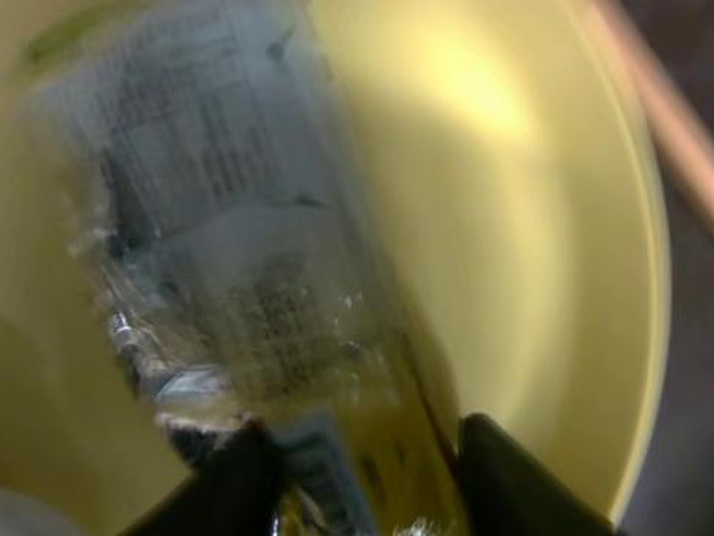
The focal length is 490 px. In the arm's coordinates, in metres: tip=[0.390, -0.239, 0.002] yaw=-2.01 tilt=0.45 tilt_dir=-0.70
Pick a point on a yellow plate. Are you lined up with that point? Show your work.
Yellow plate: at (505, 146)
Going straight down, the gripper lands at: (360, 440)
Error right in the picture: about 0.027 m
Error up in the picture: about 0.058 m
Picture right, in the arm's axes = (cos(yaw), sin(yaw)) = (cos(-2.01), sin(-2.01)) = (-0.425, -0.905)
Picture up, in the arm's axes = (-sin(yaw), cos(yaw)) = (0.905, -0.425)
Move = error right * picture right + error up * picture up = 0.027 * (-0.425, -0.905) + 0.058 * (0.905, -0.425) = (0.041, -0.049) m
Goal = tip + move = (0.390, -0.239) + (0.041, -0.049) = (0.431, -0.288) m
Length of the move = sqrt(0.041^2 + (-0.049)^2) = 0.064 m
Lined up (within 0.02 m)? 0.064 >= 0.02, so no
